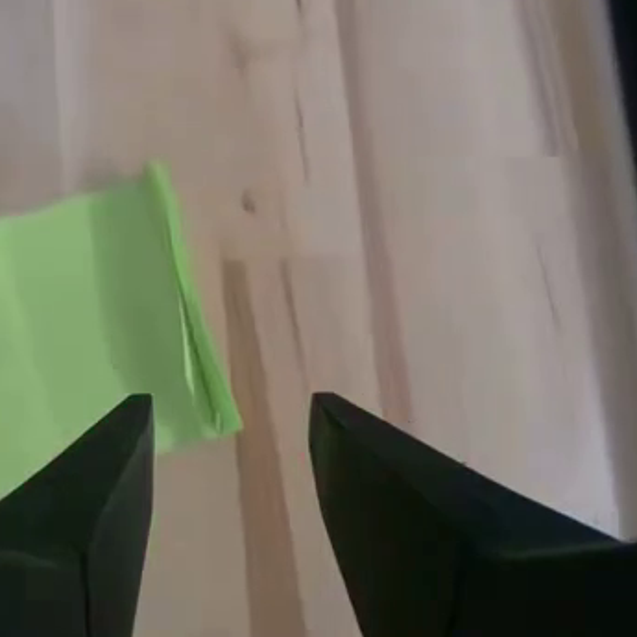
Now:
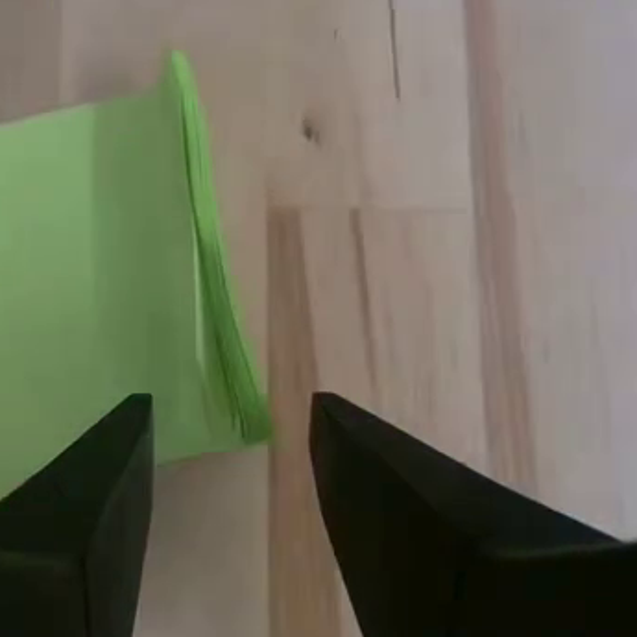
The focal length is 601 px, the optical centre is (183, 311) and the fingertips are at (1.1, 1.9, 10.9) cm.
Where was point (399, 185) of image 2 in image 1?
[312, 239]
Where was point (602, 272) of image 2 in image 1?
[451, 297]
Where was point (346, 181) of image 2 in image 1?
[275, 239]
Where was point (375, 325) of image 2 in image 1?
[303, 342]
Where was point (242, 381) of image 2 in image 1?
[217, 387]
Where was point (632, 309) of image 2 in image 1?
[471, 322]
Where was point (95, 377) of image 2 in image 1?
[108, 393]
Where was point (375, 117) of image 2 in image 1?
[293, 193]
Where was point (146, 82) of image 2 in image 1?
[127, 173]
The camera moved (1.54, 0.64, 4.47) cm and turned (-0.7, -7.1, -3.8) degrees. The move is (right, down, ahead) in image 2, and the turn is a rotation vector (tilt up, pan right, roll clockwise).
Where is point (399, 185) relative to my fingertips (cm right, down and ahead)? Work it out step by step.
Same point in image 1: (312, 239)
Lens distortion: small
Corrected for the turn = (312, 239) rotated by (0.7, 7.1, 3.8) degrees = (398, 240)
Shift in y = 240 - 185 = 55 px
Pixels from centre = 240 - 311 = -71 px
Depth = (focal length · move down - pixels from centre · move ahead) / shift = (601 · 0.64 - (-71) · 4.47) / 55 = (384.64 - (-317.37)) / 55 = 702.01 / 55 = 12.8 cm
Right of the camera = (x - centre x) · depth / focal length = (399 - 183) · 12.8 / 601 = 4.6 cm
Down from the camera = (y - centre y) · depth / focal length = (185 - 311) · 12.8 / 601 = -2.7 cm
Offset = (right, down, depth) - fingertips = (4.6, -2.7, 12.8) - (1.1, 1.9, 10.9) = (3.5, -4.6, 1.9) cm
Is that point where the fingertips would close? no
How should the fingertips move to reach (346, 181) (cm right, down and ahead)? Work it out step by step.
Same point in image 1: (275, 239)
Lens distortion: small
Corrected for the turn = (275, 239) rotated by (0.7, 7.1, 3.8) degrees = (358, 238)
Shift in y = 238 - 181 = 57 px
Pixels from centre = 238 - 311 = -73 px
Depth = (focal length · move down - pixels from centre · move ahead) / shift = (601 · 0.64 - (-73) · 4.47) / 57 = (384.64 - (-326.31)) / 57 = 710.95 / 57 = 12.5 cm
Right of the camera = (x - centre x) · depth / focal length = (346 - 183) · 12.5 / 601 = 3.4 cm
Down from the camera = (y - centre y) · depth / focal length = (181 - 311) · 12.5 / 601 = -2.7 cm
Offset = (right, down, depth) - fingertips = (3.4, -2.7, 12.5) - (1.1, 1.9, 10.9) = (2.3, -4.6, 1.6) cm
Is that point where the fingertips would close? no
